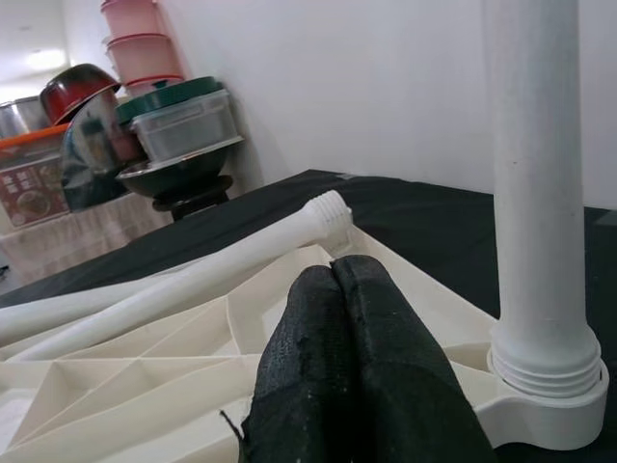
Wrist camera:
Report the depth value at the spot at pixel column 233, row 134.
103.2 cm
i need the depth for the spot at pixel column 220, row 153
102.9 cm
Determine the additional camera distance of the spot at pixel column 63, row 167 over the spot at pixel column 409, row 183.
44.9 cm
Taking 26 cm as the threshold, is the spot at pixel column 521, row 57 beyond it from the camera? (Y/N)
N
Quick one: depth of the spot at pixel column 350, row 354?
6.6 cm
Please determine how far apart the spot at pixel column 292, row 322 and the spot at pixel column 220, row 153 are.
100.9 cm
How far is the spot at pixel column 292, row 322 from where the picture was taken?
7.2 cm
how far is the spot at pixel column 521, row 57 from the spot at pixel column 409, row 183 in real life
50.0 cm
